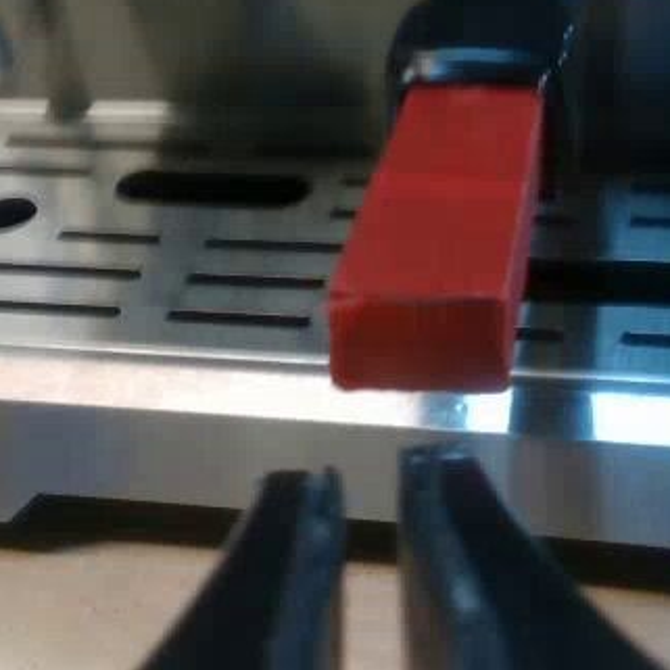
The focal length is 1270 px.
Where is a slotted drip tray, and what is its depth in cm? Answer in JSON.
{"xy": [105, 238], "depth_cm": 34.4}
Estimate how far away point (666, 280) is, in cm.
31.1
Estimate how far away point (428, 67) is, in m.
0.180
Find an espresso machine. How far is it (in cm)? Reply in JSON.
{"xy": [67, 307], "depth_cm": 32.1}
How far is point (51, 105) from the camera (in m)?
0.403
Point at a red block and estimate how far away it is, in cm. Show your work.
Location: (424, 297)
Endpoints: (353, 225), (526, 251)
Apparent span = sqrt((526 - 353)^2 + (251 - 225)^2) = 175 px
Physical span ≈ 2.1 cm
Distance from the camera = focal length * physical span / apparent span = 1270 * 2.1 / 175 = 15.2 cm
